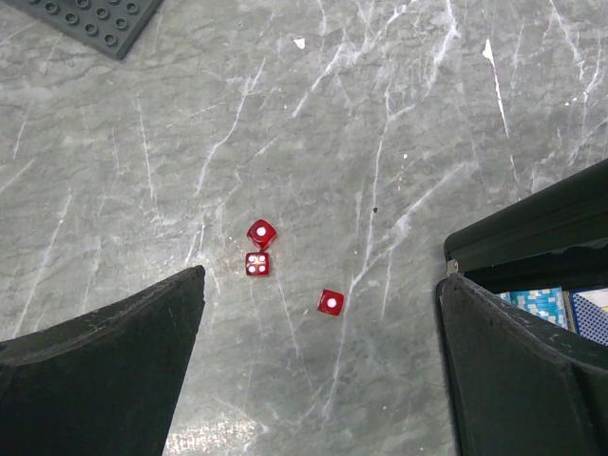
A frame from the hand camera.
Is the camera closer to point (530, 351) than to point (475, 88)? Yes or no?
Yes.
How much is the distance from point (235, 118) to point (475, 88)? Tell me briefly.
Estimated: 8.6 in.
Compute the depth of point (579, 145) in camera coordinates. Tell me briefly.
Maybe 14.4 in.
